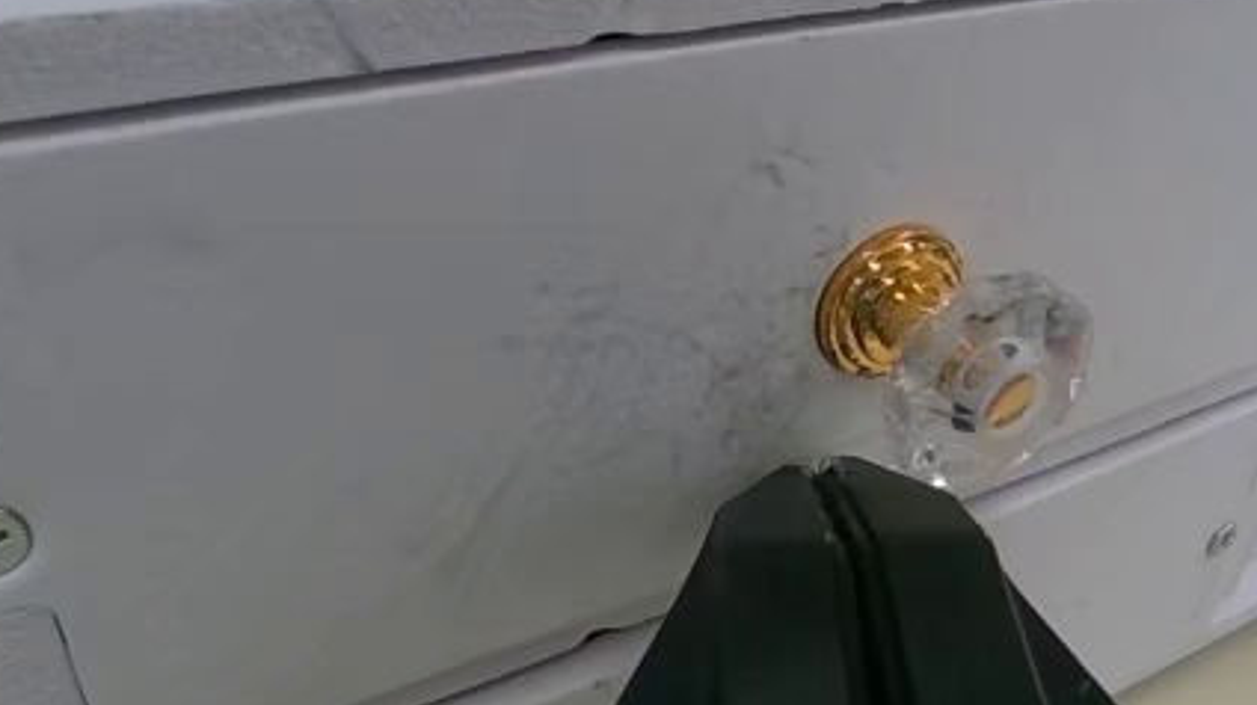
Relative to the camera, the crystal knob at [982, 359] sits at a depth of 0.091 metres.
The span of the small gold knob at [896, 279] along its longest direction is 0.013 metres.
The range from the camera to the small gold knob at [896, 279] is 0.091 metres.
